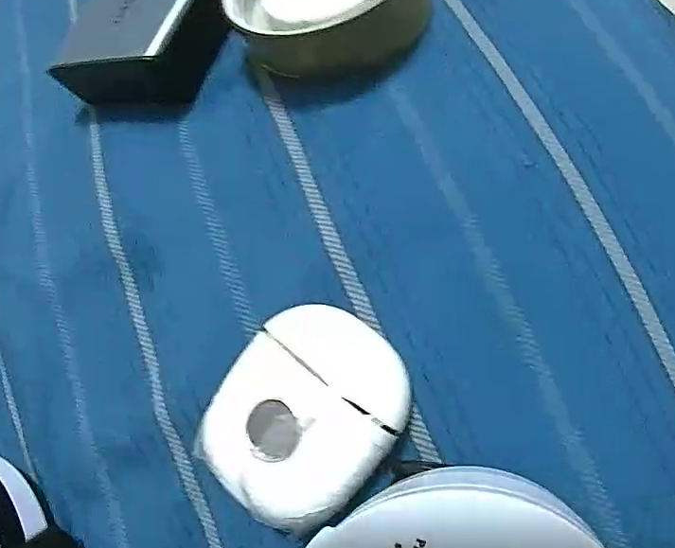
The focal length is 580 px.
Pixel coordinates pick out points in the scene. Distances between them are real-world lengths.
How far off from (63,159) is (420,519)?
7.71 inches

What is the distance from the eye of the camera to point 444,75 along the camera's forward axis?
17.2 cm

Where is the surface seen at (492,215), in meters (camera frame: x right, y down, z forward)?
(0.041, -0.017, 0.154)

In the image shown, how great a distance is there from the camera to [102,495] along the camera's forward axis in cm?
16.4

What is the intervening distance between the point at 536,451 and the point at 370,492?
0.139 ft

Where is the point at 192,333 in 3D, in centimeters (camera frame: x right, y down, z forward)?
(-4.3, 1.6, 16.9)

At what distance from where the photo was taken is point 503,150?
159 millimetres

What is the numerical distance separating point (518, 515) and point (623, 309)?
0.080 meters

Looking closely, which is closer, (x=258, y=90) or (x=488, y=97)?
(x=488, y=97)

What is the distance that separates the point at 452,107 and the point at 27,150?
0.562 ft

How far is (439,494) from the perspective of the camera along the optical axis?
0.082 metres

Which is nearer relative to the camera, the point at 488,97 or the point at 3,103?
the point at 488,97

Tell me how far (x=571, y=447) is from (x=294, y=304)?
0.083 meters

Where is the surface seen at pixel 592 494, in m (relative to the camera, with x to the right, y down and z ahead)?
(0.062, 0.053, 0.125)

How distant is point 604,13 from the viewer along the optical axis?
16.6 centimetres

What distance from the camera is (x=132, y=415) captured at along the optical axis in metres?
0.168

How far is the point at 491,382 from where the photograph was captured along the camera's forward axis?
141 millimetres

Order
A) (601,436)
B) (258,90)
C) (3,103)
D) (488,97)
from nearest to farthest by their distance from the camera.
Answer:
1. (601,436)
2. (488,97)
3. (258,90)
4. (3,103)

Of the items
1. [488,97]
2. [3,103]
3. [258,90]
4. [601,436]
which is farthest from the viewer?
[3,103]

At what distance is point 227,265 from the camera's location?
0.172m

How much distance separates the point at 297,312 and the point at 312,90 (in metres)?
0.079

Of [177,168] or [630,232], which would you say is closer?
[630,232]

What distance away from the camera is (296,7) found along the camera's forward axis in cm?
17.0
